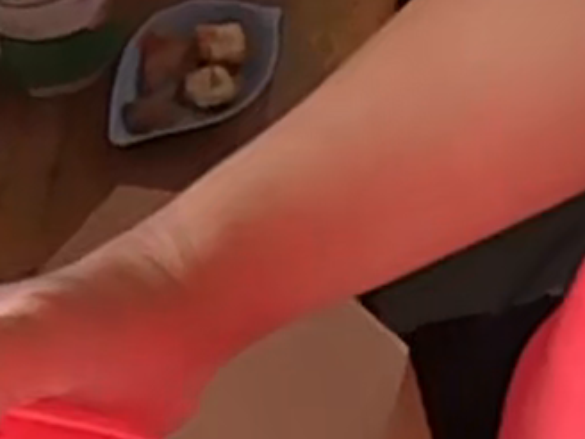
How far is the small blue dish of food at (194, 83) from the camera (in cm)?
69.3
